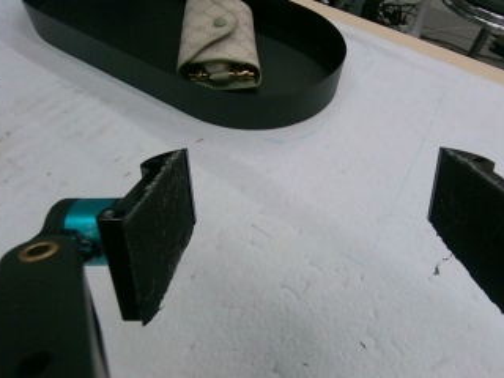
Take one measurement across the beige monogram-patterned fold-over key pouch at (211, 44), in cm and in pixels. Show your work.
Actual size ≈ 5.6 cm
Opposite edges: (180, 44), (254, 44)
Size in the image = 254 − 180 = 74 px
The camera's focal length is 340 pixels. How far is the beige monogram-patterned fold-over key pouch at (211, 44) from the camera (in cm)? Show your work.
Distance from the camera = focal length × actual size ÷ size in the image = 340 × 5.6 ÷ 74 = 25.7 cm
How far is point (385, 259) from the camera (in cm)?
19.0
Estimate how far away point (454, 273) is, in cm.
18.8
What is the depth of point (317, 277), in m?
0.178
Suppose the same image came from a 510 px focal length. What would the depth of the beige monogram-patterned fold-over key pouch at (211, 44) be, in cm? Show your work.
Distance from the camera = focal length × actual size ÷ size in the image = 510 × 5.6 ÷ 74 = 38.6 cm
